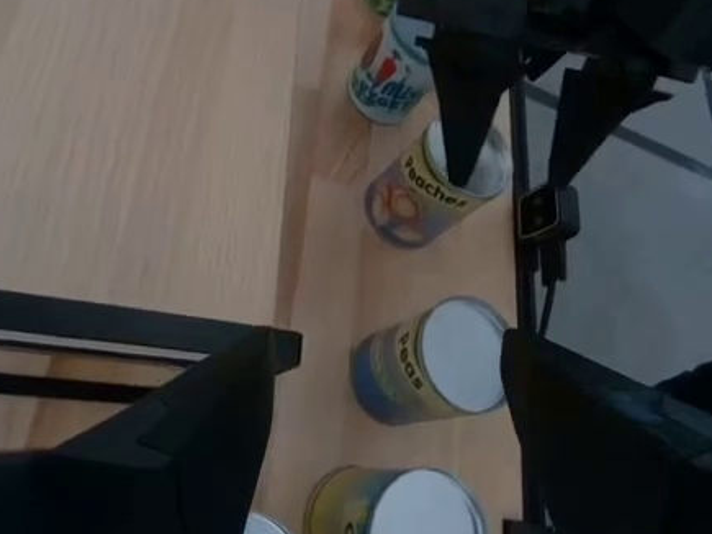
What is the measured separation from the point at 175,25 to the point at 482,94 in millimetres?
149

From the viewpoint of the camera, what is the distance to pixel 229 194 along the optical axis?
0.221 metres

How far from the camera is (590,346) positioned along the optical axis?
62.77 inches

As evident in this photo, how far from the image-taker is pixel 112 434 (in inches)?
2.40

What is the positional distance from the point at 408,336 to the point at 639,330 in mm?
1650

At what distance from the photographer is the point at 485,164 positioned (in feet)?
1.177

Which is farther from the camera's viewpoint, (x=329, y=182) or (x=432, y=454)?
(x=329, y=182)

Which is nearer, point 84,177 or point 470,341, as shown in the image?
point 84,177

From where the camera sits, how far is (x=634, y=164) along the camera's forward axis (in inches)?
77.83

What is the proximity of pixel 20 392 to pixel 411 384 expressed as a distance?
0.220 m

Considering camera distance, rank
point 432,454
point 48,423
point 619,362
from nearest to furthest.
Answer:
point 48,423 < point 432,454 < point 619,362

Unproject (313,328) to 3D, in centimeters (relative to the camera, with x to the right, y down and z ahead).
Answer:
(-3.0, 4.3, 37.7)

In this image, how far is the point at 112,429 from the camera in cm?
6.2

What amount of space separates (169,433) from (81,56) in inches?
8.07

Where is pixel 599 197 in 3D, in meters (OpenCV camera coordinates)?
(0.844, -0.242, 1.839)

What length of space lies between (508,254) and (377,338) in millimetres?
180

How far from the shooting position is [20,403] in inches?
11.40

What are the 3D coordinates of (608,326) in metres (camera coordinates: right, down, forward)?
(0.781, 0.185, 1.649)

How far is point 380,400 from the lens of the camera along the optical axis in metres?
0.345

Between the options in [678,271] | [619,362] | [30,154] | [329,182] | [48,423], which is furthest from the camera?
[678,271]

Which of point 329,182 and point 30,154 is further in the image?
point 329,182

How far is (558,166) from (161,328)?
274 mm

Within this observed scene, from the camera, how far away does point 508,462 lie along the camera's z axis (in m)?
0.410
